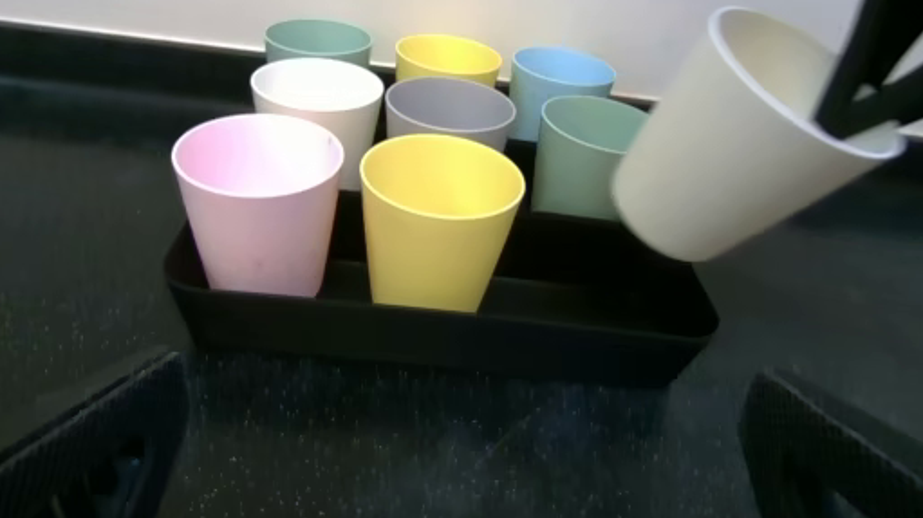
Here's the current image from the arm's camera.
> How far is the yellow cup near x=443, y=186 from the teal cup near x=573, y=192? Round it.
8 cm
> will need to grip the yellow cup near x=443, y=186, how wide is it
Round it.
6 cm
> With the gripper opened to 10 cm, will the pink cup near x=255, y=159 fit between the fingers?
yes
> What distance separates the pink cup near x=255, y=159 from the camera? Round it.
30 cm
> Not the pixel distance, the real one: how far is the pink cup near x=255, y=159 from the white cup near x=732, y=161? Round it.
22 cm
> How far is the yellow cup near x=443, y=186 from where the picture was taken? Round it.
30 cm
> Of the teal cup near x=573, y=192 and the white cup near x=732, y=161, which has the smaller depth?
the white cup
